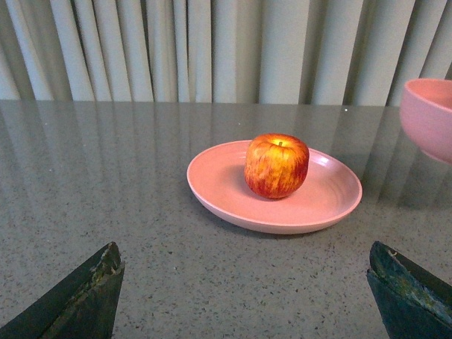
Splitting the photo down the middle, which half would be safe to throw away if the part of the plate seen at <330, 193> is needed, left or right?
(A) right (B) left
B
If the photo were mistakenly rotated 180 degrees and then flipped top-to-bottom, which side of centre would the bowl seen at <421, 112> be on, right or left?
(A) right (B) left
B
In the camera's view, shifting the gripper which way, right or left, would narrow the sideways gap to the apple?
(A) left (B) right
B
